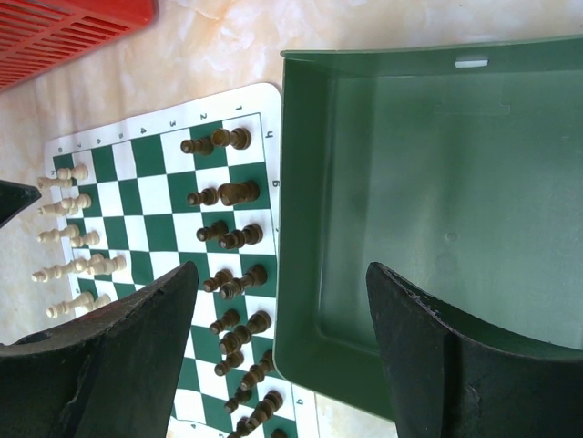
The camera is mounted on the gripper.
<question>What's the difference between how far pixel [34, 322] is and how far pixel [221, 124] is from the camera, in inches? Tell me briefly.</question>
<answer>Around 9.0 in, I think.</answer>
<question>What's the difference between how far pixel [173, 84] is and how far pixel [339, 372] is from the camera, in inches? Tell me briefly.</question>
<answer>Around 2.9 in, I think.</answer>
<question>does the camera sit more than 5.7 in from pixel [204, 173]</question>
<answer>yes</answer>
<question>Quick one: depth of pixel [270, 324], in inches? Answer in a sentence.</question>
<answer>I'd estimate 11.8 in.</answer>
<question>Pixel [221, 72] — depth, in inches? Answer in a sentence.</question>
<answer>That's 11.2 in.</answer>
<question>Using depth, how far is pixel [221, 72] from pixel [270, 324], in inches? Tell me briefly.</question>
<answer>Approximately 8.3 in.</answer>
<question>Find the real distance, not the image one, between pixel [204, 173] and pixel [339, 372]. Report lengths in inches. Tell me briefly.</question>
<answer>approx 7.6 in</answer>
